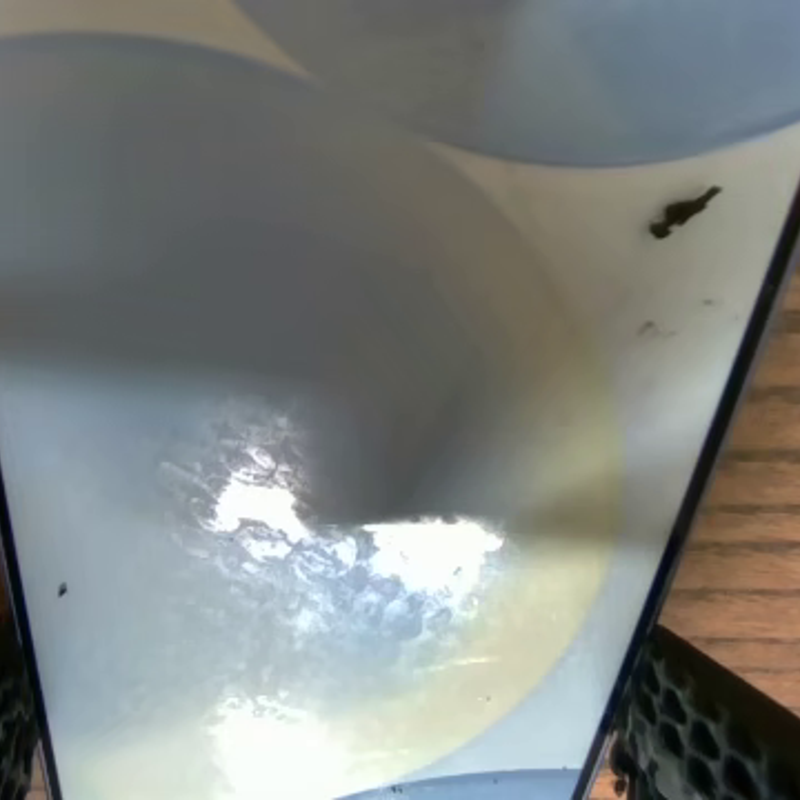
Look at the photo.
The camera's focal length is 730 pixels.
**How far must the fingertips go to be at the phone, in inches? No need to be exact. Answer in JSON.**
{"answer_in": 2}

